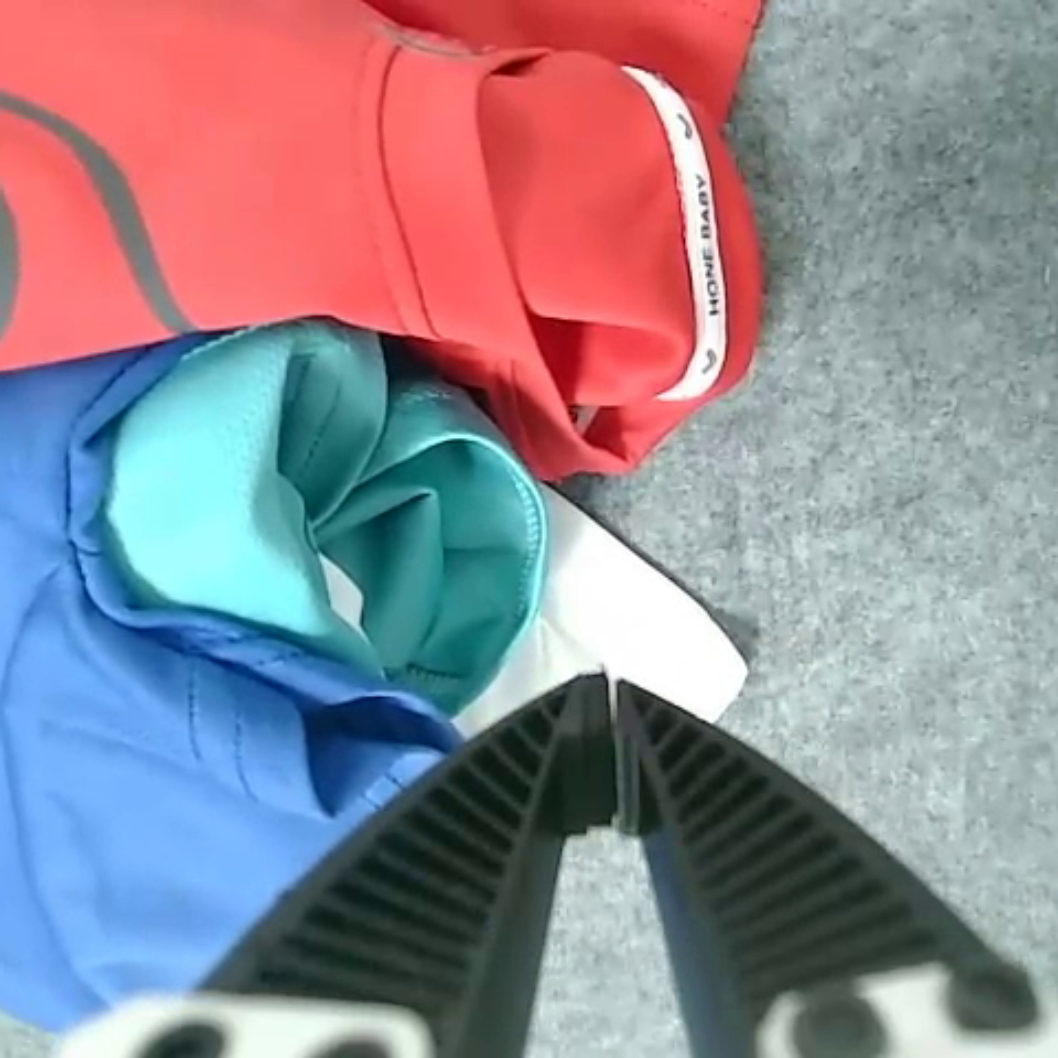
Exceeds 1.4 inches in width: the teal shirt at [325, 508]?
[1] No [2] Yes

[2] Yes

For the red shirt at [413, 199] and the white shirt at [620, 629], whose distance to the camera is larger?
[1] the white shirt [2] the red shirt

[1] the white shirt

